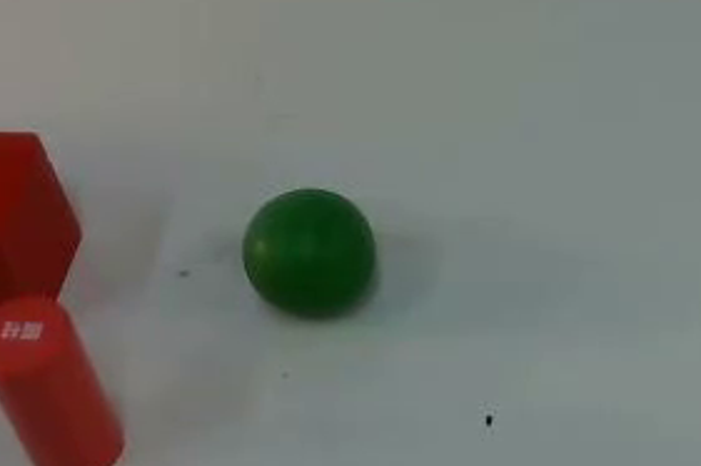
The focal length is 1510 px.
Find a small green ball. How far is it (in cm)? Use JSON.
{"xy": [310, 257], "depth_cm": 49.8}
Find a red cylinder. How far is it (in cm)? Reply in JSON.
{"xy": [38, 370], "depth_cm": 43.8}
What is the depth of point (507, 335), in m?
0.515
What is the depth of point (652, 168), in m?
0.565
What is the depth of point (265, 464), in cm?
48.3
